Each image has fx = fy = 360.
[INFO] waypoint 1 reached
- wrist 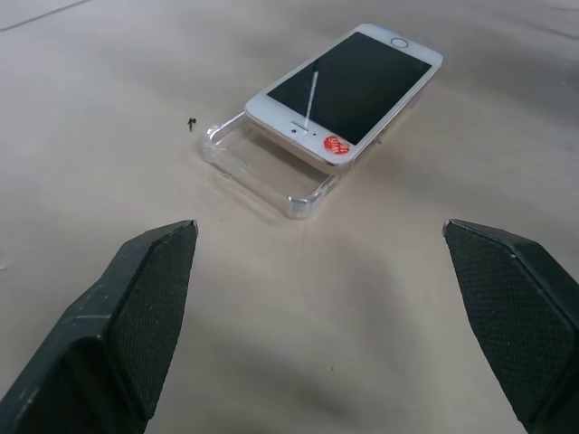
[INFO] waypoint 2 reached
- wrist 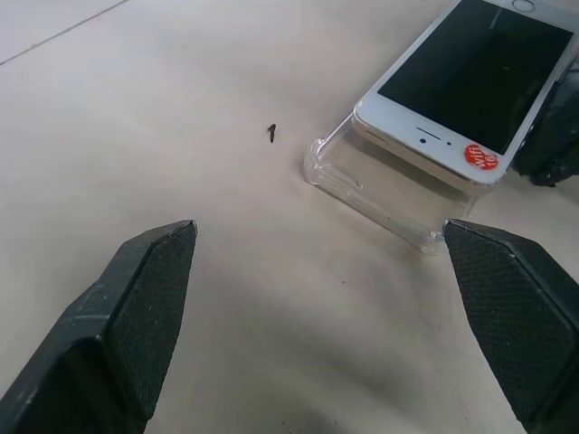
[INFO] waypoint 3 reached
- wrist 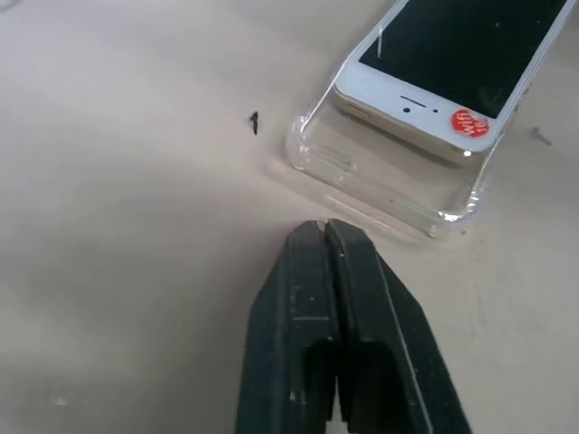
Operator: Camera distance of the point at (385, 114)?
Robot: 4.3 inches, roughly.
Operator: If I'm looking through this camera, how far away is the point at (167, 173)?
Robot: The camera is 4.5 inches from the point at (167, 173).
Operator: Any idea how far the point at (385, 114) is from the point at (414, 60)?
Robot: Roughly 1.0 inches in a straight line.
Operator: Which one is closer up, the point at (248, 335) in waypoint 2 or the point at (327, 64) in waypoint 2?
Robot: The point at (248, 335) in waypoint 2, I think.
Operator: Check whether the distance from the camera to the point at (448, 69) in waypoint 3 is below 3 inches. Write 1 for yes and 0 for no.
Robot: 0
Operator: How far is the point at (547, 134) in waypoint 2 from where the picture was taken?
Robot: Maybe 5.2 inches.
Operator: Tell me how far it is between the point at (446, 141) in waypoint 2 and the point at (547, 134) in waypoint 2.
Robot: I'd say 1.6 inches.
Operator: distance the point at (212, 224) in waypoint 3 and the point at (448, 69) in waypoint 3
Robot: Roughly 3.6 inches in a straight line.
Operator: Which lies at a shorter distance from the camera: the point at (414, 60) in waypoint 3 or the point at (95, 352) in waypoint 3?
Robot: The point at (95, 352) in waypoint 3 is nearer.
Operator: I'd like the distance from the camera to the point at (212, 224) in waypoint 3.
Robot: Roughly 4.2 inches from the viewpoint.
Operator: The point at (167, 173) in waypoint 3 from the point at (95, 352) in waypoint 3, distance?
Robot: Close to 2.2 inches.
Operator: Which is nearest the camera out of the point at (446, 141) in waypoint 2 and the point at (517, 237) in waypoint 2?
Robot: The point at (517, 237) in waypoint 2 is closer to the camera.
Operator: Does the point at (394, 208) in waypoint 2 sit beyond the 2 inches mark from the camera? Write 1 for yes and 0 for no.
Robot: 1
